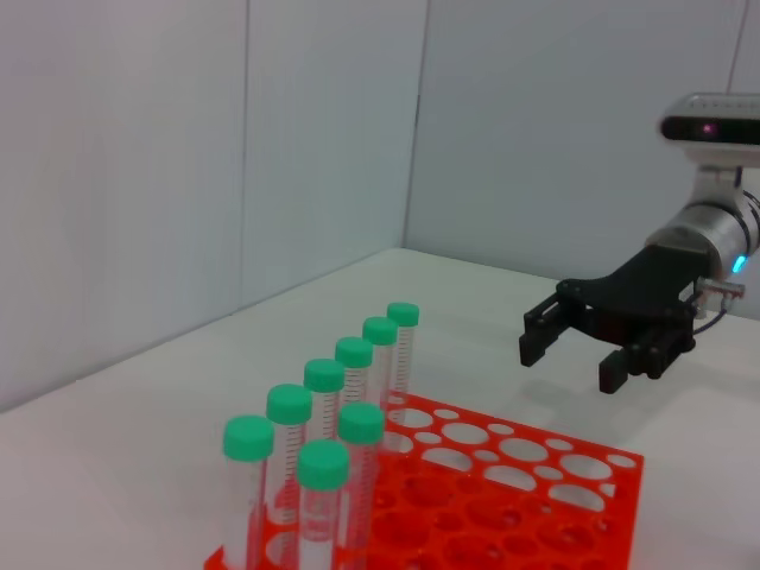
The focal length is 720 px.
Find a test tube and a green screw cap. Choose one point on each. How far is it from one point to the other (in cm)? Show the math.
Test tube: pixel (249, 434), depth ~ 30.1 cm
Green screw cap: pixel (323, 460), depth ~ 28.8 cm
Offset across the image ~ 3.2 cm
Depth offset = 30.1 - 28.8 = 1.3 cm
Distance = sqrt(offset across the image**2 + depth offset**2) = sqrt(3.2**2 + 1.3**2) = 3.5 cm
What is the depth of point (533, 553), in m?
0.351
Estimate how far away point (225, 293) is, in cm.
72.7
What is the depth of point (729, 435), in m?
0.588
